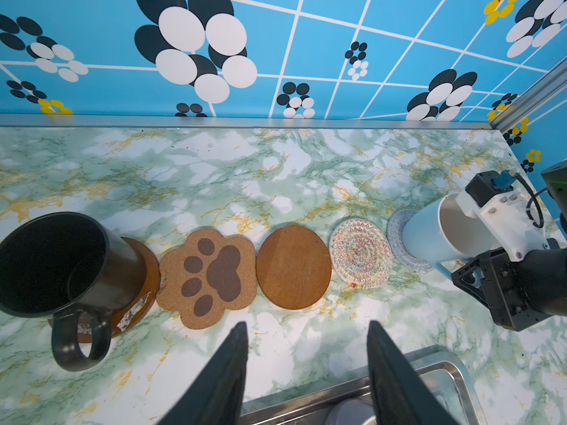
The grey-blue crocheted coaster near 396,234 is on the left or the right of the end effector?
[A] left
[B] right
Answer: B
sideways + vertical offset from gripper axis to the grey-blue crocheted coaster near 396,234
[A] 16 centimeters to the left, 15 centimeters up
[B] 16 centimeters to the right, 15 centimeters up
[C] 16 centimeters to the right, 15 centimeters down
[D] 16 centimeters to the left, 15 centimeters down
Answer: C
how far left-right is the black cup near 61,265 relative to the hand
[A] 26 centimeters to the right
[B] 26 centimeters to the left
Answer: B
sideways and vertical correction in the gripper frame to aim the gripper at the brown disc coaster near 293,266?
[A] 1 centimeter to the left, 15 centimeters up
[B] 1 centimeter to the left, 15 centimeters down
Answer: B
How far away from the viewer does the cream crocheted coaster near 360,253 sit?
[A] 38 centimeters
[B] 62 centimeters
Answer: A
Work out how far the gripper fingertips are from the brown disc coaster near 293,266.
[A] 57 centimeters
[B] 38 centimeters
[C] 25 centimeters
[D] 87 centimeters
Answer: C
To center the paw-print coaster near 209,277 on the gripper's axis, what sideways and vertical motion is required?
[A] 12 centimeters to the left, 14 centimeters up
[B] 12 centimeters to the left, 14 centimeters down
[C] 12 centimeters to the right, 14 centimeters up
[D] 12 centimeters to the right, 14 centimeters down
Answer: B
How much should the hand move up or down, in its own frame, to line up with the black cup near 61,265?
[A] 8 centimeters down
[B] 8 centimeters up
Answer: A
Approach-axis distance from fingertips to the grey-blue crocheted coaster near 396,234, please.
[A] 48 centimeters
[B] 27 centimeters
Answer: B
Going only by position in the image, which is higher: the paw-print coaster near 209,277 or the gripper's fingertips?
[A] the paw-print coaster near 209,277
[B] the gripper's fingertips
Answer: A
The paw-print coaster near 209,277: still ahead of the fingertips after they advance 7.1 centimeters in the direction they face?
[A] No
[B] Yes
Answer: B
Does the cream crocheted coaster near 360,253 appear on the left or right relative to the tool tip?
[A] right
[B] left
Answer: A
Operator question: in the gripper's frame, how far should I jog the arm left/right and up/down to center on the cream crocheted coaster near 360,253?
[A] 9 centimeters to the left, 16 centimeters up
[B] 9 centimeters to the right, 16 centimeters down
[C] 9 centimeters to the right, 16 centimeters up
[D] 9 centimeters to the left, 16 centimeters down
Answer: B
